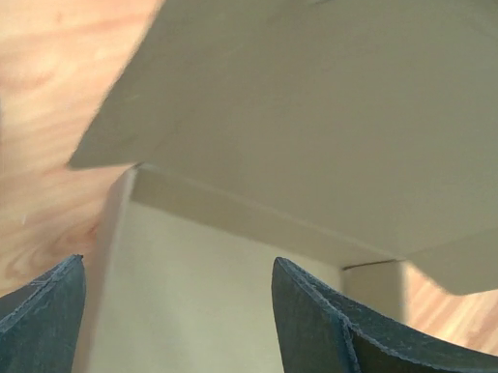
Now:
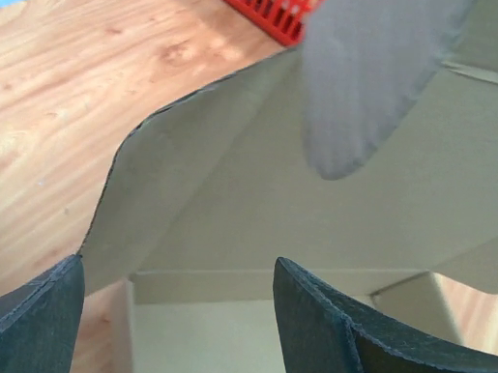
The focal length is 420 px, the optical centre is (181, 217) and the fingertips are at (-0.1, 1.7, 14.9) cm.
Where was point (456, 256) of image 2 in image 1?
[430, 247]
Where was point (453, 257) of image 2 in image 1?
[426, 247]
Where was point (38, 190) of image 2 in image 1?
[63, 112]
